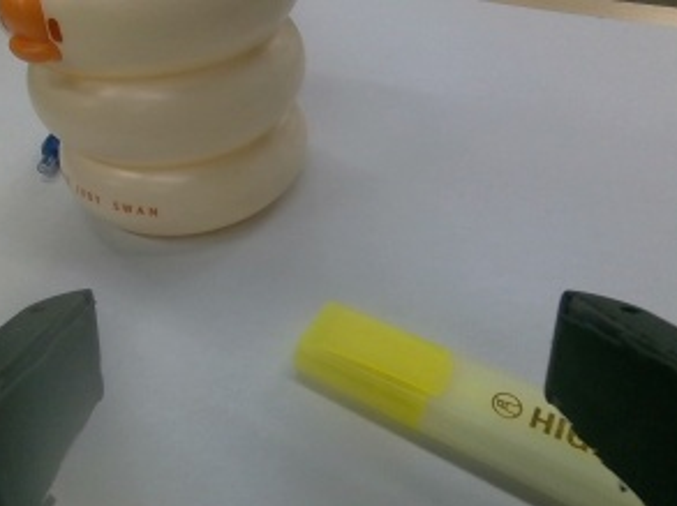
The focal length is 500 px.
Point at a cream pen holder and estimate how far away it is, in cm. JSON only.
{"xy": [167, 77], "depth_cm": 15.2}
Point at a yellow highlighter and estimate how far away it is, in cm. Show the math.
Position in the image: (470, 410)
Opposite edges: (477, 471), (524, 384)
Span in the image = sqrt((524 - 477)**2 + (471 - 384)**2) = 99 px
Physical span ~ 2.6 cm
Depth = focal length * physical span / span in the image = 500 * 2.6 / 99 = 13.1 cm
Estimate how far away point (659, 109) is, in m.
0.241
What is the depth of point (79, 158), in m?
0.181
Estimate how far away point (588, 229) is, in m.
0.188
